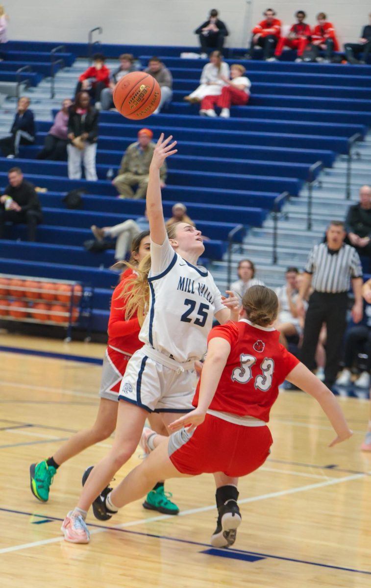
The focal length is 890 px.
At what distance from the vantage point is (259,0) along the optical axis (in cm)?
1936

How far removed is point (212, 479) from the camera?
593 cm

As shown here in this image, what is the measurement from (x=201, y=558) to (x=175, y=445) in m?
0.54

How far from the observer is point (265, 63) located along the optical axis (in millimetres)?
18125

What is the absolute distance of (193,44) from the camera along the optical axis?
20250mm

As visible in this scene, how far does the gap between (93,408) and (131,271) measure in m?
3.43

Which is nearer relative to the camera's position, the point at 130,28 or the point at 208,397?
the point at 208,397

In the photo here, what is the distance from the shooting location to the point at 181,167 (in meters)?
16.4

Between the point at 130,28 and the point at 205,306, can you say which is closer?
the point at 205,306

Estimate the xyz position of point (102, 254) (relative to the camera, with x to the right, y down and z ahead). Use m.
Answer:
(-1.38, -0.66, 14.80)

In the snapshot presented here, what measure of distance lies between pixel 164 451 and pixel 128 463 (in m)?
2.15

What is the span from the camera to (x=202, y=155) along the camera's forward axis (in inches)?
650

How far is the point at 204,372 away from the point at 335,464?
3.14 metres

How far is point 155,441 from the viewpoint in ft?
15.7

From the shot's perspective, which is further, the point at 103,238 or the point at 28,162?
the point at 28,162

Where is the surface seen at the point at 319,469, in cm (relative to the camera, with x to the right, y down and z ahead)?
(97, 126, 639)

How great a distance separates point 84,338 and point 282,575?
32.9 ft

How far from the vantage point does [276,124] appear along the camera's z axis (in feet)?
54.3

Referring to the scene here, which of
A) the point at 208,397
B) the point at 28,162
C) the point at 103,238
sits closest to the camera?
the point at 208,397

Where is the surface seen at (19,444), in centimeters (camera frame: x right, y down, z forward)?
(-120, 109, 639)

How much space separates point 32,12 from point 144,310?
19450mm

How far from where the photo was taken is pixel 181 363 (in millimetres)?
4309

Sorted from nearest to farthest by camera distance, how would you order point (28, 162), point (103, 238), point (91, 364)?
point (91, 364)
point (103, 238)
point (28, 162)
